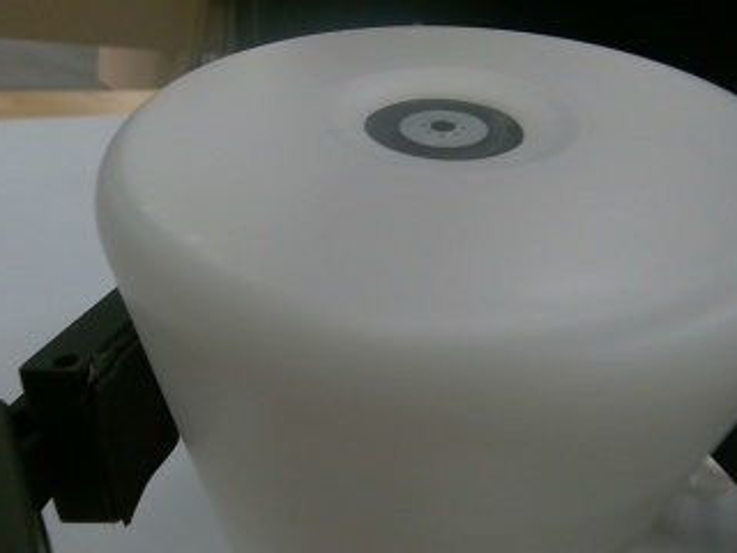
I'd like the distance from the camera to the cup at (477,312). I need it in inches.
approximately 1.8 in
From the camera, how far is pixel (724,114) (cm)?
approximately 6.9 cm
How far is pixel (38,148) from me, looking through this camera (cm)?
approximately 32.9 cm
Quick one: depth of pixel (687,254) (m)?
approximately 0.050 m
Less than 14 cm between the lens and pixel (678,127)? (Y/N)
Y
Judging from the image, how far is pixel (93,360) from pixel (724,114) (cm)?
approximately 9.3 cm
